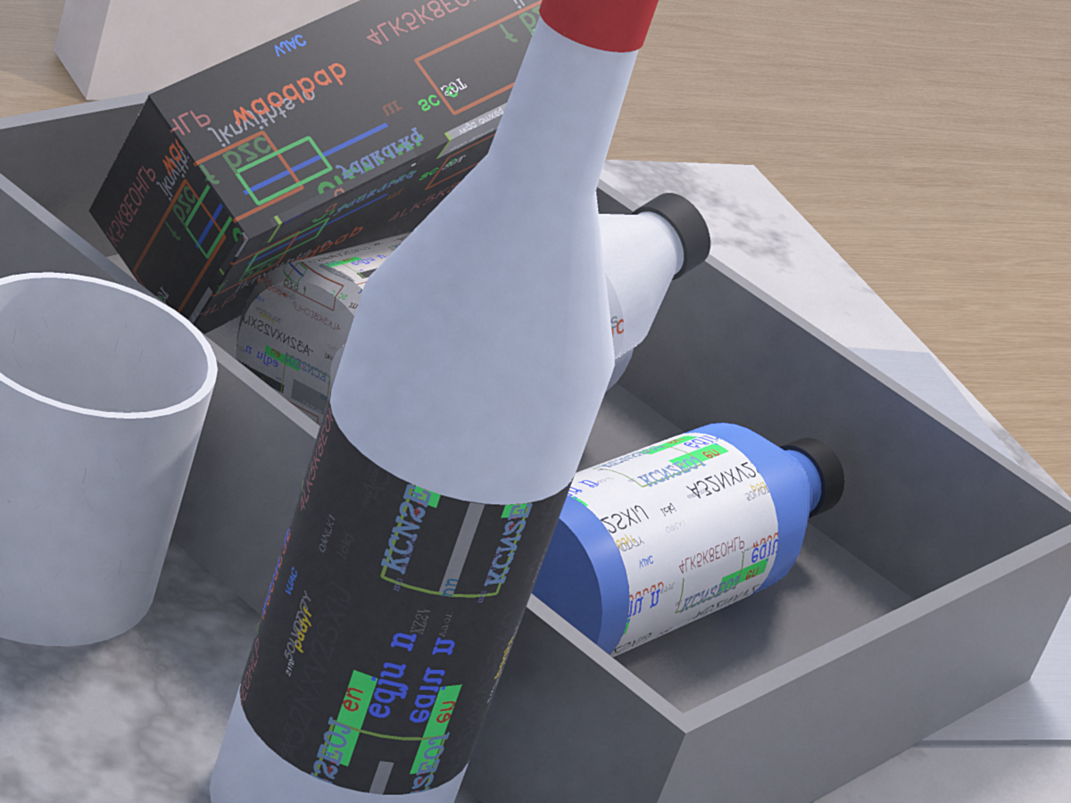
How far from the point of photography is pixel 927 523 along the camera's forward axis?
110.7cm

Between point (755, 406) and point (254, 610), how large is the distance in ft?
0.83

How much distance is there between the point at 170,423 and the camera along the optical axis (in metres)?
0.91

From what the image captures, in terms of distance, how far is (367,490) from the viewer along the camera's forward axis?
2.673 feet

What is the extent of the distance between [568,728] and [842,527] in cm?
26.2

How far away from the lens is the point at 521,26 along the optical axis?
1079mm

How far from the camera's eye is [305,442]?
954 millimetres

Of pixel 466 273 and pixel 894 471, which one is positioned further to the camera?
pixel 894 471

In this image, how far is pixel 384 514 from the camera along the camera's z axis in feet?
2.67

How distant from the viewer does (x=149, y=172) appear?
3.356ft

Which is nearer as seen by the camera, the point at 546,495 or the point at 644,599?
the point at 546,495

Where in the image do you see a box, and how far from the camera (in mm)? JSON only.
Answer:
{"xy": [309, 145], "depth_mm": 1018}

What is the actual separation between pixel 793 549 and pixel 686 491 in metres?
0.06

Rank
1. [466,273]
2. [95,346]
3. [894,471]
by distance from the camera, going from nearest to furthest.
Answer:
[466,273]
[95,346]
[894,471]

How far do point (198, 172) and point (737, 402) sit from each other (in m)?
0.27

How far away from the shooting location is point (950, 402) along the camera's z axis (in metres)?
1.28

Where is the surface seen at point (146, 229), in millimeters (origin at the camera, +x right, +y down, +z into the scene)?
(-142, -63, 1043)

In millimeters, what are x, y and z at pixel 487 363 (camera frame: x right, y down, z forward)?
(-13, -11, 788)
